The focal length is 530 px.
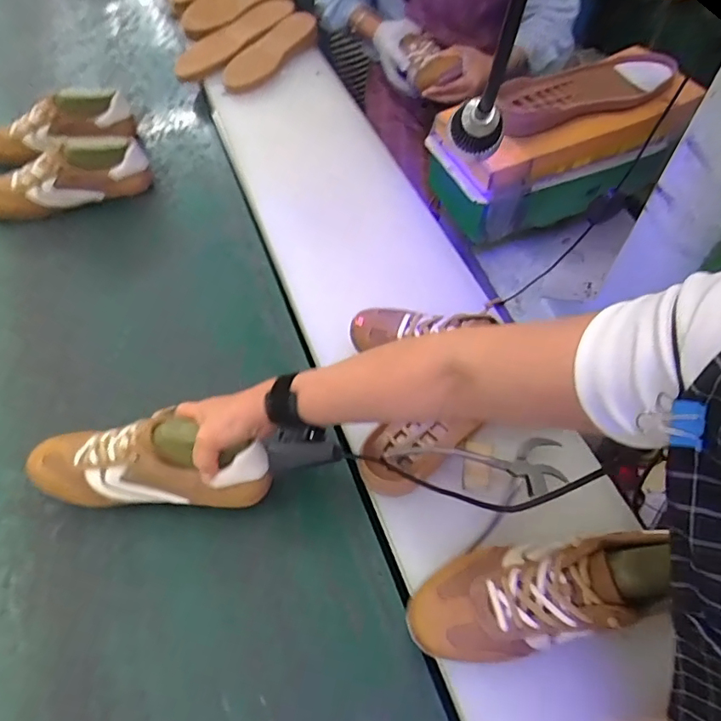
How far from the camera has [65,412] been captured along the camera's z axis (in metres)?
0.71

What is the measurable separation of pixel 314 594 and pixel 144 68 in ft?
3.86

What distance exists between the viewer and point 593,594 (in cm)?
43.1

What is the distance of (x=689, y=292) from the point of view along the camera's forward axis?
0.26m

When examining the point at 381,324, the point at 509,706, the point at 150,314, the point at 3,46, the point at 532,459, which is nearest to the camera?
the point at 509,706

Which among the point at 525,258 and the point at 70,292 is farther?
the point at 525,258

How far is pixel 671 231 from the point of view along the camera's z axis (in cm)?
54.1

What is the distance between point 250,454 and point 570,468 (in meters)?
0.34

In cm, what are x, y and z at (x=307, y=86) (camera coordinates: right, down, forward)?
(-10.0, -51.7, 99.1)

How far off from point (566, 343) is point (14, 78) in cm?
144.9

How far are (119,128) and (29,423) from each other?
644 millimetres

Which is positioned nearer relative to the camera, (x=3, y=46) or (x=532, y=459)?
(x=532, y=459)

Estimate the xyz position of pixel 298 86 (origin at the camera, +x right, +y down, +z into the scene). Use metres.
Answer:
(-0.116, -0.517, 0.991)

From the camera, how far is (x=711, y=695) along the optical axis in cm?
29.6

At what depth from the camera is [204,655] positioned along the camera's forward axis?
1.801ft

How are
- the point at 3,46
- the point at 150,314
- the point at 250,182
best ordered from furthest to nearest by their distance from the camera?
1. the point at 3,46
2. the point at 250,182
3. the point at 150,314

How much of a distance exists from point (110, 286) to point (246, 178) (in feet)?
0.94

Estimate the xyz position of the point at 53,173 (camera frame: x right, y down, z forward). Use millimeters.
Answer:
(-505, -308, 864)

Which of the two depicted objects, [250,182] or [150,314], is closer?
[150,314]

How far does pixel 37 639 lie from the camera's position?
54.3 centimetres

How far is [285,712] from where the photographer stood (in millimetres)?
533

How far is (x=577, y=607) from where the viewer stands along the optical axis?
1.424ft

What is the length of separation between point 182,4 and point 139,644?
1.27 m
